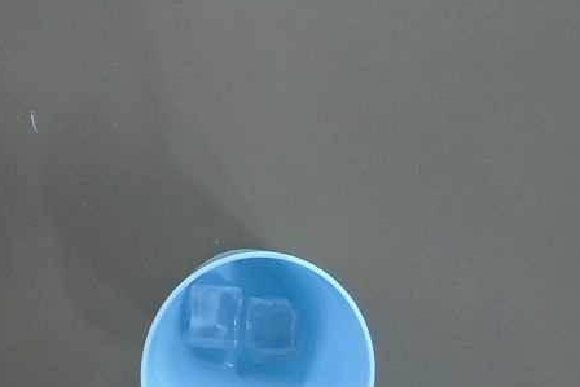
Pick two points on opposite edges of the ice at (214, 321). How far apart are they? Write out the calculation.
Real size ≈ 2.7 cm
Edge pixels: (213, 348), (216, 285)
Size in pixels = sqrt((216 - 213)^2 + (348 - 285)^2) = 63 px
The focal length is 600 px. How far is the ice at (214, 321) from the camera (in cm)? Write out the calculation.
Distance = focal length * real size / size in pixels = 600 * 2.7 / 63 = 25.7 cm
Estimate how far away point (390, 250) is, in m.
0.29
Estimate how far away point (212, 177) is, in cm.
29.1
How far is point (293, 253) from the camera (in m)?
0.29
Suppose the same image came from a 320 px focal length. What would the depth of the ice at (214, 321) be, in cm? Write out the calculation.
Distance = focal length * real size / size in pixels = 320 * 2.7 / 63 = 13.7 cm
